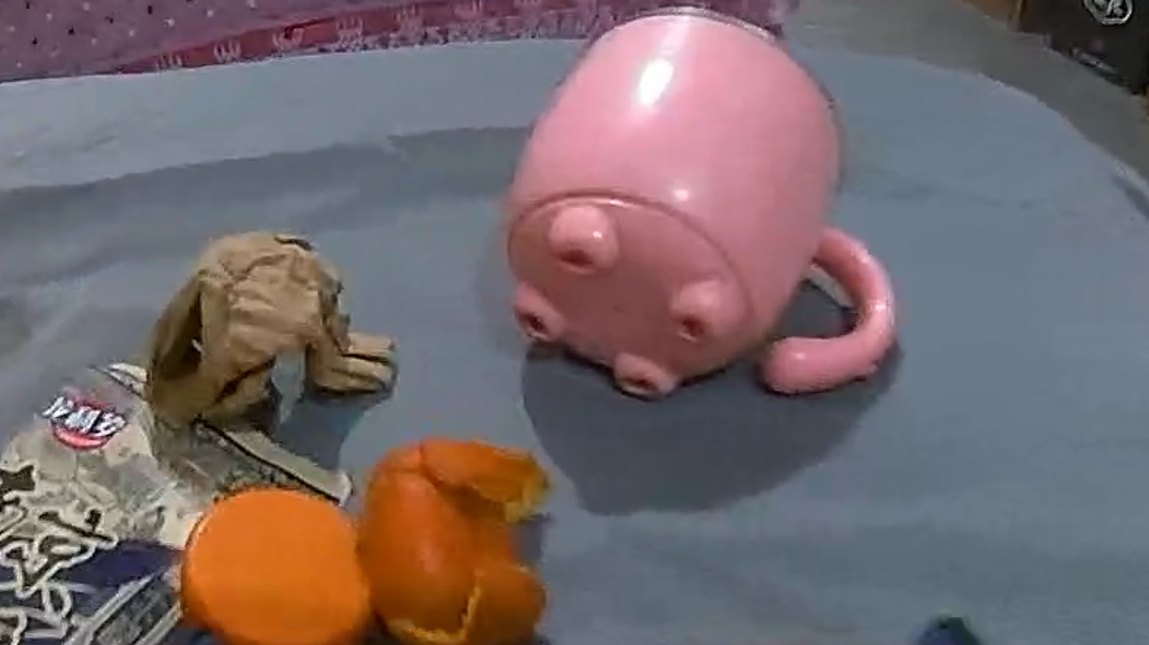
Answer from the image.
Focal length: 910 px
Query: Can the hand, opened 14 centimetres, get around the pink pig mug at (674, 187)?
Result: Yes
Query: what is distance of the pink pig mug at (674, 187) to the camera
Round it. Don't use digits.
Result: Nineteen centimetres
